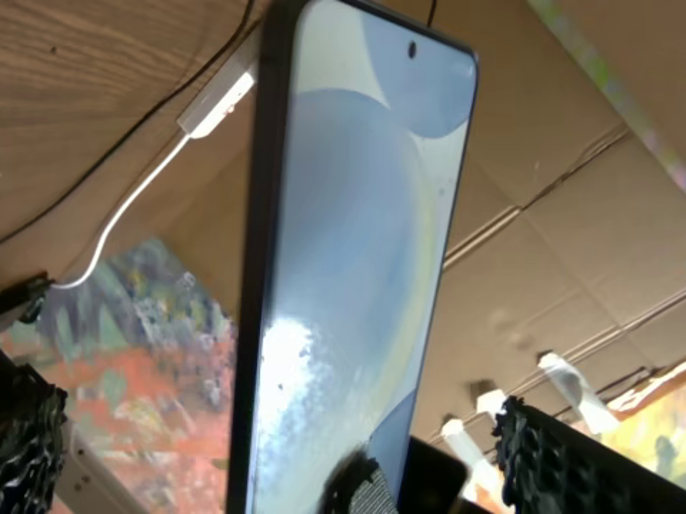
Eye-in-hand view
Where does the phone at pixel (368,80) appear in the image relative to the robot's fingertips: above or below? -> above
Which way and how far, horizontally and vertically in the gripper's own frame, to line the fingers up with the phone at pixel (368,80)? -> 0.6 inches to the right, 2.5 inches up
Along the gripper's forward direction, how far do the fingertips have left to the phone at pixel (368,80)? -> 0.9 inches
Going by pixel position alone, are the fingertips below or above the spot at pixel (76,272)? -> below
